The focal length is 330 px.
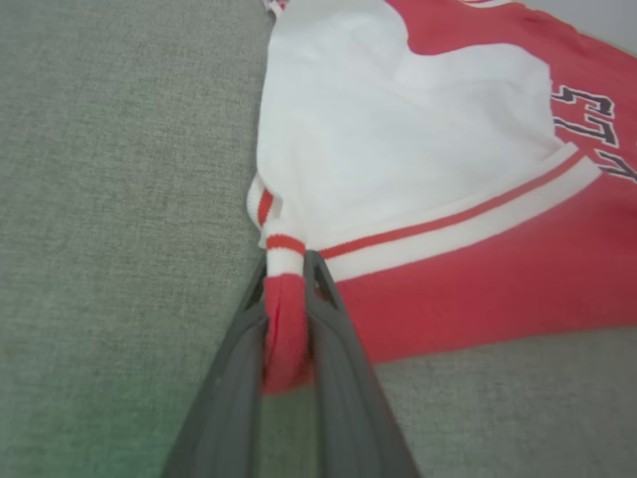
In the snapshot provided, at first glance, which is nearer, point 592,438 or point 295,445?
point 295,445

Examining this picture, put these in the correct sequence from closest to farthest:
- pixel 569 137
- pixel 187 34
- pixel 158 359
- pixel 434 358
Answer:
pixel 158 359 < pixel 434 358 < pixel 187 34 < pixel 569 137

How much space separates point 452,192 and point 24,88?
0.173 m

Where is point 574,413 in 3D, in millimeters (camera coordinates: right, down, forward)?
(91, 62, 117)

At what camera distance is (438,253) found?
12.4cm

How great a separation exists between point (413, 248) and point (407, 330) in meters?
0.030

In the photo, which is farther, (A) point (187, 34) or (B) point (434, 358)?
(A) point (187, 34)

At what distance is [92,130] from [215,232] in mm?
60

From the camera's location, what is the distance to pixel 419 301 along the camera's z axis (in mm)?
115

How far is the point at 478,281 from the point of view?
123mm

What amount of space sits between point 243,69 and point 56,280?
115 millimetres

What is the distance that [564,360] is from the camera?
0.126 m

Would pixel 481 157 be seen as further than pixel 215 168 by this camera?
Yes

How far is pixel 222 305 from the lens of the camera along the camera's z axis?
0.099 meters

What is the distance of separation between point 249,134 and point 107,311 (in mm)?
83

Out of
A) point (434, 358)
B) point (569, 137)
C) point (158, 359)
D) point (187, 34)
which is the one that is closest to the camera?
point (158, 359)

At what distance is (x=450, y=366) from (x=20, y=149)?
0.545 ft

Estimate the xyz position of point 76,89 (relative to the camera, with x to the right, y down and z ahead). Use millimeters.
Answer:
(-94, -59, 116)

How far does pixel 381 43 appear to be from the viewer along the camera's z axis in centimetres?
17.1

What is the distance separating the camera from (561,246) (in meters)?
0.133

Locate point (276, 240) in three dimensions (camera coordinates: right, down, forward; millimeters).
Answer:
(-14, 1, 104)

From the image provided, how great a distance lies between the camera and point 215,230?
0.354 feet

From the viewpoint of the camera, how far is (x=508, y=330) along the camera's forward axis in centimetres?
12.4
